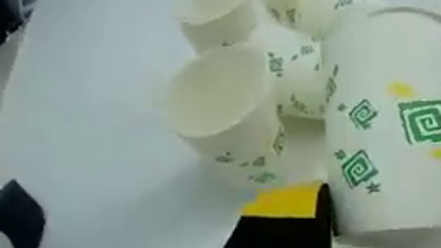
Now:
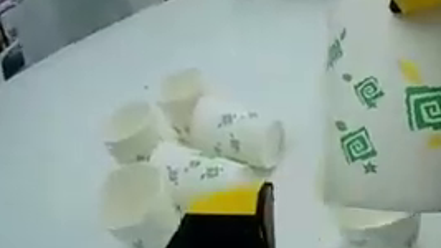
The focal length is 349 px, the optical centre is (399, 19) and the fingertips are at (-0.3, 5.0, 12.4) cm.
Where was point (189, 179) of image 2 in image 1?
[298, 69]
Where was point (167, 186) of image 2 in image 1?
[267, 77]
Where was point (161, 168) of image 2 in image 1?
[260, 56]
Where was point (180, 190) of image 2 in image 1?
[285, 83]
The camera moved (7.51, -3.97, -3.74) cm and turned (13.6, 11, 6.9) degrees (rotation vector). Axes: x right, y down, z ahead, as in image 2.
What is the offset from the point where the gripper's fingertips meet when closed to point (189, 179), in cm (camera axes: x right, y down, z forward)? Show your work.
Same point in image 1: (298, 69)
Lens distortion: too large to triangulate
Depth by eye ≈ 23.2 cm
Right of the camera ≈ -17.7 cm
Down from the camera ≈ 13.5 cm
From the fingertips = (right, down, depth) − fingertips = (-17.7, 13.5, 23.2) − (-0.3, 5.0, 12.4) = (-17.4, 8.5, 10.8) cm
If I closed now, would that point be between the fingertips? no
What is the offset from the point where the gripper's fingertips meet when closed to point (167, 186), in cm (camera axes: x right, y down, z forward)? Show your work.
Same point in image 1: (267, 77)
Lens distortion: too large to triangulate
Depth by eye ≈ 21.3 cm
Right of the camera ≈ -18.8 cm
Down from the camera ≈ 13.5 cm
From the fingertips = (right, down, depth) − fingertips = (-18.8, 13.5, 21.3) − (-0.3, 5.0, 12.4) = (-18.5, 8.5, 8.9) cm
If I closed now, would that point be between the fingertips? no
